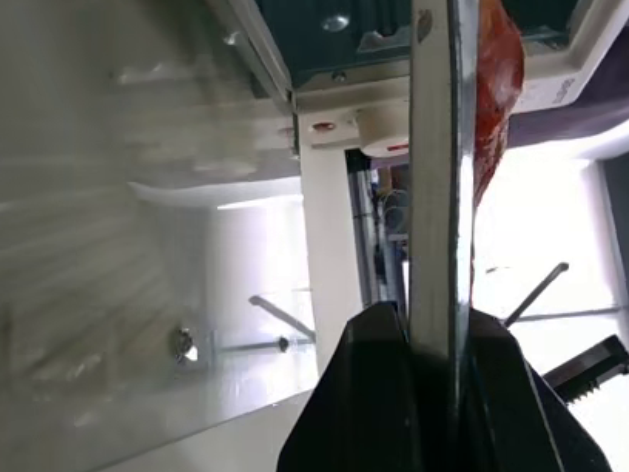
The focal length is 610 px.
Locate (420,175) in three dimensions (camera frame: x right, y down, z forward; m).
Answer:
(0.012, -0.007, 0.067)

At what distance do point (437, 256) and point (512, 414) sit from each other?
1.9 centimetres

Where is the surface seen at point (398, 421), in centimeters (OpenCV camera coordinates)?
(0.9, 1.9, 6.1)

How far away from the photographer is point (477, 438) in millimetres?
62

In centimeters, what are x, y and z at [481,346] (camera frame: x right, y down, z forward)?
(2.0, 1.3, 7.1)

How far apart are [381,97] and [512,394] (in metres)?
0.30

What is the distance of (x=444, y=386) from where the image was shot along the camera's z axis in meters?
0.07

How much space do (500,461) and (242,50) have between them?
0.26 m

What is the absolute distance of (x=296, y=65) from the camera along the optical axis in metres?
0.33

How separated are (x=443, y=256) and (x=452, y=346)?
10 mm

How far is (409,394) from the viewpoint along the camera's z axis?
0.213 ft

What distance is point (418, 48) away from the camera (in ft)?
0.22

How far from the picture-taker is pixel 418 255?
69 mm

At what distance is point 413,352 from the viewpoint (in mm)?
70

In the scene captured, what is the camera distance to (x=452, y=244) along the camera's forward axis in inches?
2.60

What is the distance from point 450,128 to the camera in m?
0.07
